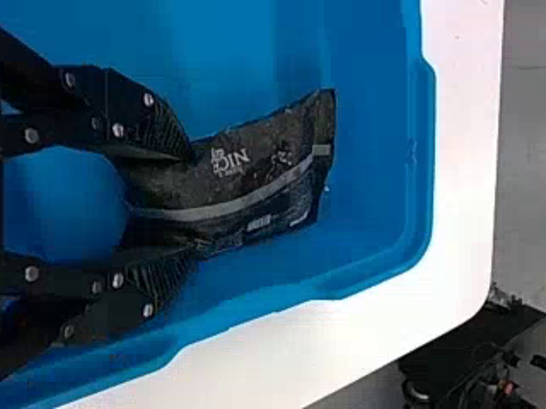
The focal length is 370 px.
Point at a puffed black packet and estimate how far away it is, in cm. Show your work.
Position in the image: (226, 200)
Edges: (127, 226), (332, 150)
Size in the image = √((332 − 127)² + (226 − 150)²) = 219 px
Physical size ≈ 13.4 cm
Distance = focal length × physical size / size in the image = 370 × 13.4 / 219 = 22.6 cm
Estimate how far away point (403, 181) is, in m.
0.229
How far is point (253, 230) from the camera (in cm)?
22.6
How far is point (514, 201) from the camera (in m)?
1.796
